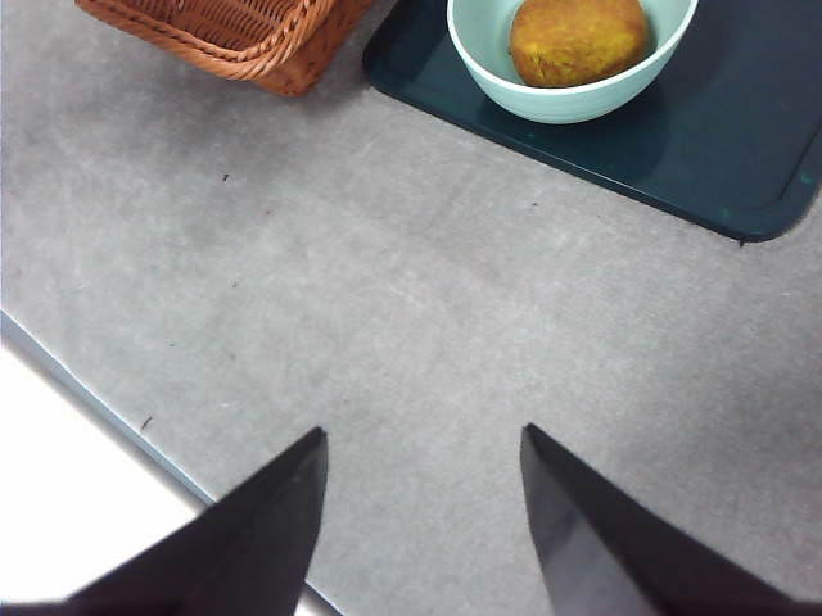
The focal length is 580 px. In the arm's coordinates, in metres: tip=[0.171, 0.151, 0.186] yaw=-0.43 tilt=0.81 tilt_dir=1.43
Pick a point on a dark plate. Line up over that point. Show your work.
Dark plate: pixel (719, 143)
Spot straight below the gripper: (520, 503)
Error right in the picture ≈ 0.114 m
Error up in the picture ≈ 0.176 m
Picture right, in the arm's axes = (cos(yaw), sin(yaw)) = (cos(-0.43), sin(-0.43)) = (0.909, -0.417)
Picture up, in the arm's axes = (-sin(yaw), cos(yaw)) = (0.417, 0.909)
Move = error right · picture right + error up · picture up = 0.114 · (0.909, -0.417) + 0.176 · (0.417, 0.909) = (0.177, 0.112) m
New position = tip + move = (0.171, 0.151) + (0.177, 0.112) = (0.348, 0.263) m
Distance to move = √(0.177² + 0.112²) = 0.209 m
Lined up before moving (within 0.02 m)? 0.209 ≥ 0.02, so no
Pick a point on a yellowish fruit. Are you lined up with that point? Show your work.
Yellowish fruit: pixel (578, 39)
Spot straight below the gripper: (520, 503)
Error right in the picture ≈ 0.048 m
Error up in the picture ≈ 0.215 m
Picture right, in the arm's axes = (cos(yaw), sin(yaw)) = (cos(-0.43), sin(-0.43)) = (0.909, -0.417)
Picture up, in the arm's axes = (-sin(yaw), cos(yaw)) = (0.417, 0.909)
Move = error right · picture right + error up · picture up = 0.048 · (0.909, -0.417) + 0.215 · (0.417, 0.909) = (0.133, 0.175) m
New position = tip + move = (0.171, 0.151) + (0.133, 0.175) = (0.304, 0.326) m
Distance to move = √(0.133² + 0.175²) = 0.220 m
Lined up (within 0.02 m)? 0.220 ≥ 0.02, so no
